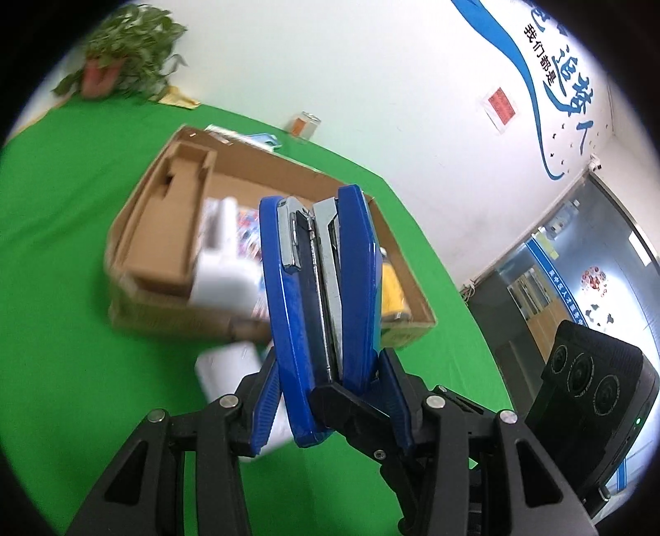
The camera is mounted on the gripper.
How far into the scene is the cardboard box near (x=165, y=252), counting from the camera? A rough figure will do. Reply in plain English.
221 mm, roughly.

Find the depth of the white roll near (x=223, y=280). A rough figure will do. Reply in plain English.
It's about 188 mm away.

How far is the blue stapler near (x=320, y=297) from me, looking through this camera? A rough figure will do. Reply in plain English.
Somewhere near 137 mm.

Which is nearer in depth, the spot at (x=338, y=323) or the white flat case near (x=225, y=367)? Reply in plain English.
The closer one is the spot at (x=338, y=323).

